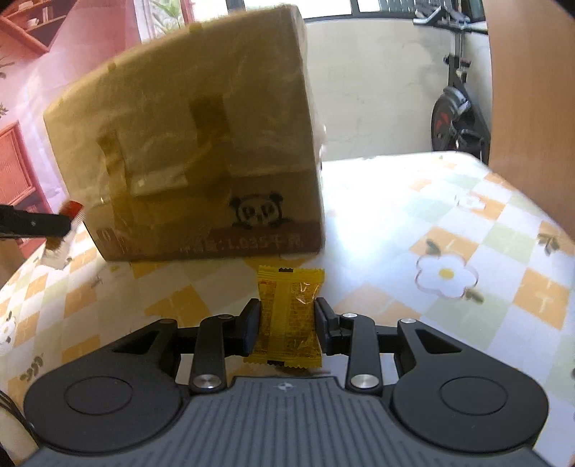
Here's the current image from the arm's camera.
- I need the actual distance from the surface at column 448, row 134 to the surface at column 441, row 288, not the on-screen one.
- 120.0 cm
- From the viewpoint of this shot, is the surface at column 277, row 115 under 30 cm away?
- Yes
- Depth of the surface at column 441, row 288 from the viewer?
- 17.9 cm
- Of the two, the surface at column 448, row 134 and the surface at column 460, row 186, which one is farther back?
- The surface at column 448, row 134
